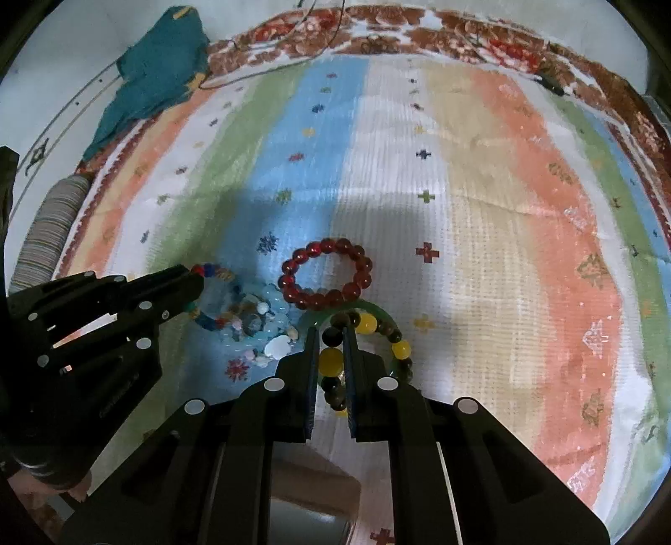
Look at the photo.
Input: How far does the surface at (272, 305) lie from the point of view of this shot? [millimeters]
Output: Somewhere near 209 mm.
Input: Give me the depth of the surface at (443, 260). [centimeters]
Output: It's 19.7 cm away.
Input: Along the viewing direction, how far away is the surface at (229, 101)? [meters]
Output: Estimated at 0.383 m.
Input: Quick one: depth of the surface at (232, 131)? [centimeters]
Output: That's 33.1 cm.
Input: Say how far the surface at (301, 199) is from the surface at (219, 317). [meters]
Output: My estimate is 0.137 m.
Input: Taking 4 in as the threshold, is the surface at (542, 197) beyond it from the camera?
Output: yep
